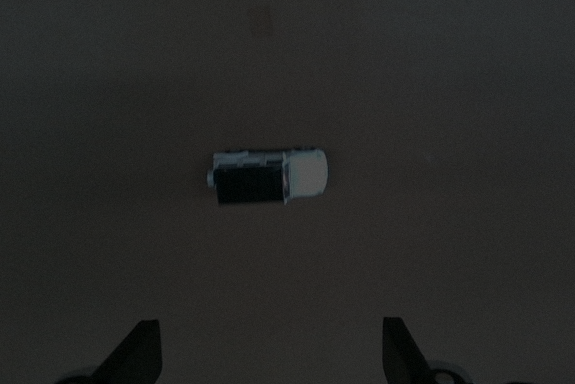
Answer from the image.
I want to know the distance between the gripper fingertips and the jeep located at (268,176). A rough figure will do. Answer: 10 in.
